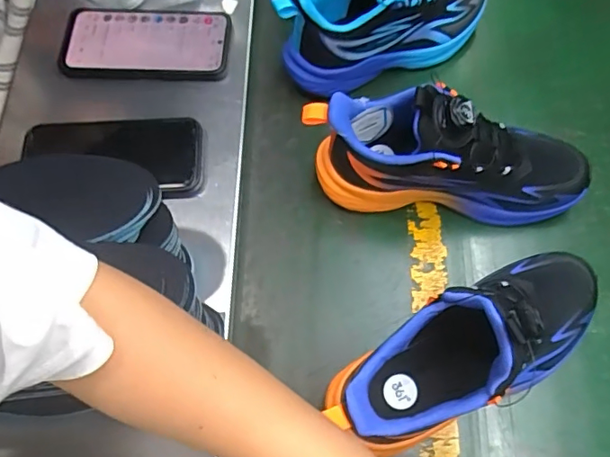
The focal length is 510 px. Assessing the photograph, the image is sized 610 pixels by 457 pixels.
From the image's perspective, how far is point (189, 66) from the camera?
53.9cm

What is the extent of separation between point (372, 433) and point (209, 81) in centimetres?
38.2

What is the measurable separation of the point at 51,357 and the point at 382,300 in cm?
29.3

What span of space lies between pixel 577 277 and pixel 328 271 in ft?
0.713

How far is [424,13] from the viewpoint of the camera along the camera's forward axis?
0.515 metres

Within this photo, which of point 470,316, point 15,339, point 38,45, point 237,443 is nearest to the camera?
point 15,339

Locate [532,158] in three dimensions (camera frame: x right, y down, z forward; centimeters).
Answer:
(20.3, -6.2, 44.5)

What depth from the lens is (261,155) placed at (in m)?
0.539

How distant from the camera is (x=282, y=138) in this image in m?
0.539

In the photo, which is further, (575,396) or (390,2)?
(390,2)

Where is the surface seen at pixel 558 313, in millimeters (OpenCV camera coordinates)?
(206, 69, 399)

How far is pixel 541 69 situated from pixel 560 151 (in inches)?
5.84

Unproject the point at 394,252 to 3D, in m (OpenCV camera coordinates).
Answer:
(0.086, 0.023, 0.483)

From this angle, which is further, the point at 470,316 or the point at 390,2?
the point at 390,2

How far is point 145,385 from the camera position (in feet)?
0.820

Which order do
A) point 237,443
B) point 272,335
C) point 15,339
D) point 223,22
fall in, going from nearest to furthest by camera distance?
point 15,339 → point 237,443 → point 272,335 → point 223,22

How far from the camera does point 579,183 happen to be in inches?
17.69

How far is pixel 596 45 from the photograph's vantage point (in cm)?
56.7

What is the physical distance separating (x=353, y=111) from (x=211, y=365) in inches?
10.01

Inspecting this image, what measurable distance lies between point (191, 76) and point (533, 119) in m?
0.361

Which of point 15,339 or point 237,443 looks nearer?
point 15,339

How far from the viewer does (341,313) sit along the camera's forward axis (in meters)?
0.466

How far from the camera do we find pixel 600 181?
499 mm
